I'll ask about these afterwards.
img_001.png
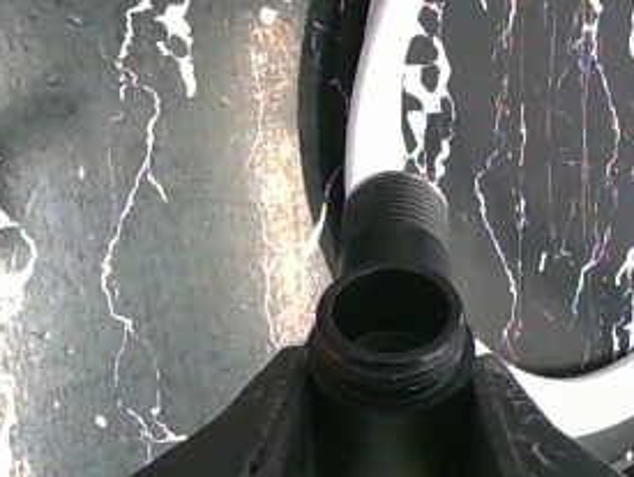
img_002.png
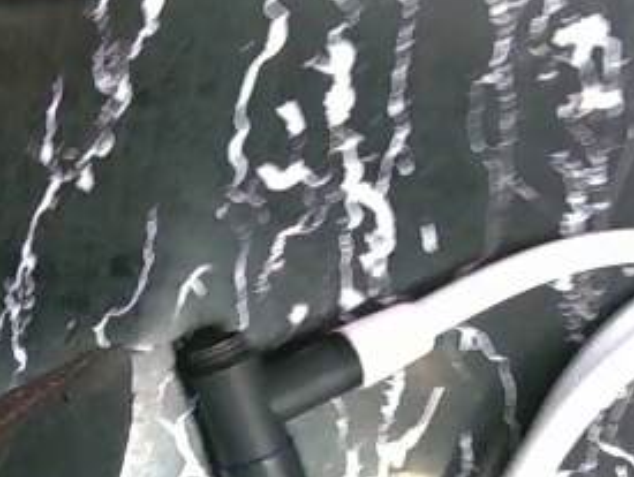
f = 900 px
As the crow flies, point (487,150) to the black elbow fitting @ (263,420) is 140 mm.
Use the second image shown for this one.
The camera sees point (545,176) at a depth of 362 mm.
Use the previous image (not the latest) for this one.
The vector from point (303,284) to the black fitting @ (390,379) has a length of 190 mm.
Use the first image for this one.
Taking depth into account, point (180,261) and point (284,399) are 169 mm apart.
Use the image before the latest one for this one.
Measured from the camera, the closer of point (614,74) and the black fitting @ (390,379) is the black fitting @ (390,379).
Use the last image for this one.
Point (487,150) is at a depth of 350 mm.
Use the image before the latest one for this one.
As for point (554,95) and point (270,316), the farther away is point (554,95).
